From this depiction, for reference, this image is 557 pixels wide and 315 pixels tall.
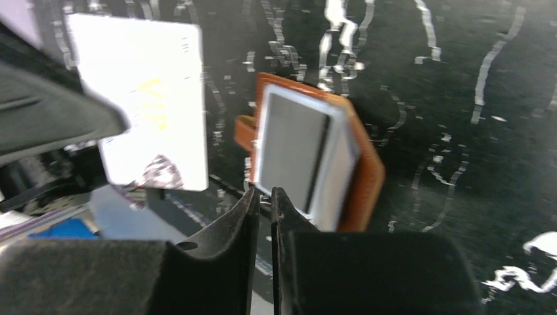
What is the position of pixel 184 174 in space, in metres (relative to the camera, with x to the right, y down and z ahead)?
(-0.050, 0.007, 0.152)

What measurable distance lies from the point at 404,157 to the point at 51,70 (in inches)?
7.61

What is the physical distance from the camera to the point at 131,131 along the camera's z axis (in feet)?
0.459

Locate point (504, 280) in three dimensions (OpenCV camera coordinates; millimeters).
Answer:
(134, 72, 168)

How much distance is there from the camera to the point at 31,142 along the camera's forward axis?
13.6cm

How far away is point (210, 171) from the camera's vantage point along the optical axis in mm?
318

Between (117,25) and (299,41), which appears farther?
(299,41)

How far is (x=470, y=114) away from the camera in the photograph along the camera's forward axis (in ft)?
0.490

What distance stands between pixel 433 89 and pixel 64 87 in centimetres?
18.3

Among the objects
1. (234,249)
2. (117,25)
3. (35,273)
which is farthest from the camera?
(117,25)

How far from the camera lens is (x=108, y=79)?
0.127 meters

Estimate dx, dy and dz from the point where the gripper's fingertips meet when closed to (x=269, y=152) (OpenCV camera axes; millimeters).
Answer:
(0, -24, 82)

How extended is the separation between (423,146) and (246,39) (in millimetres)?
151

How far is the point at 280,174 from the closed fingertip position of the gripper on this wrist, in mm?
83

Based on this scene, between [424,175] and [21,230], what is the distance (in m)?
0.736

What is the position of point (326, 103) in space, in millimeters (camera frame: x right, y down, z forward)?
(31, -38, 188)

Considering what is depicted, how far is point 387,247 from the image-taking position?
33 mm

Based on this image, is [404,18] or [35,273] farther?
[404,18]

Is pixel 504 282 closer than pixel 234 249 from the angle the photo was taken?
No

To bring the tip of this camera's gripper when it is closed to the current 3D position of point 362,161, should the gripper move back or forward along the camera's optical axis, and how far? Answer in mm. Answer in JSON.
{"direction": "forward", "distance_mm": 39}

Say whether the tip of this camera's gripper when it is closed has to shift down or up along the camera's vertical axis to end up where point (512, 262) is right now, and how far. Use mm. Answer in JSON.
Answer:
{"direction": "down", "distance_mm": 41}

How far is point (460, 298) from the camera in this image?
0.096ft

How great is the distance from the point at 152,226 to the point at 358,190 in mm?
404

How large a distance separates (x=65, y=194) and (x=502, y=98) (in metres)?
0.440

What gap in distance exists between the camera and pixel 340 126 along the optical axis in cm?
18.4

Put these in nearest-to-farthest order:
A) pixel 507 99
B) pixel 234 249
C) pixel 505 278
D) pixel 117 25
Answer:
pixel 234 249, pixel 117 25, pixel 507 99, pixel 505 278

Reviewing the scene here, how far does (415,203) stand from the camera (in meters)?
0.185
